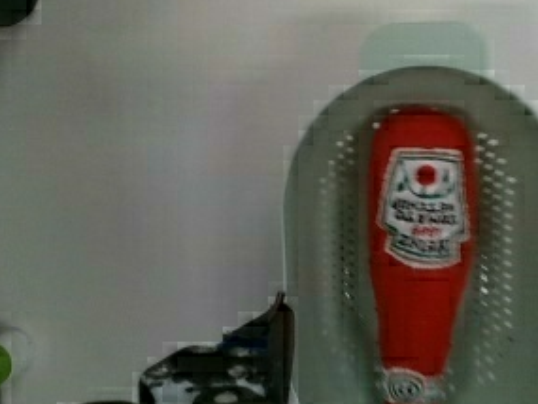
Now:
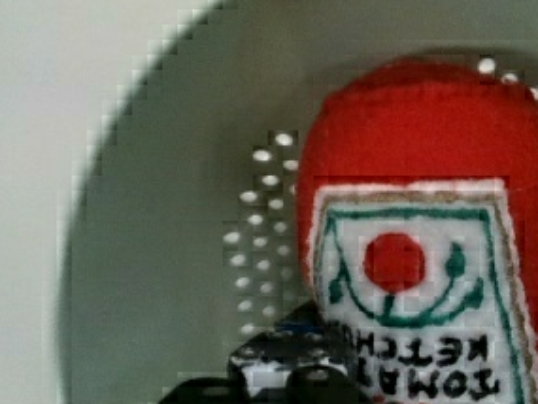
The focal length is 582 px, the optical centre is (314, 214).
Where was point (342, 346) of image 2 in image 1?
on the gripper
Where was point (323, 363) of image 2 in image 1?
on the gripper
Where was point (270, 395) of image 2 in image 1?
on the gripper
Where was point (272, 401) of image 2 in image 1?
on the gripper
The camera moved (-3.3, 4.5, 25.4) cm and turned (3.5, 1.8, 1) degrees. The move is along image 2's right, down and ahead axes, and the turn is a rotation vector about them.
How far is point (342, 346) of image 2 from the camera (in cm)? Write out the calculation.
Match in image 1: it moves with the camera, so can't triangulate
Estimated depth ≈ 12.8 cm
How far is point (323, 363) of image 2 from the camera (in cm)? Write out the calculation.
Match in image 1: it moves with the camera, so can't triangulate
Estimated depth ≈ 11.5 cm
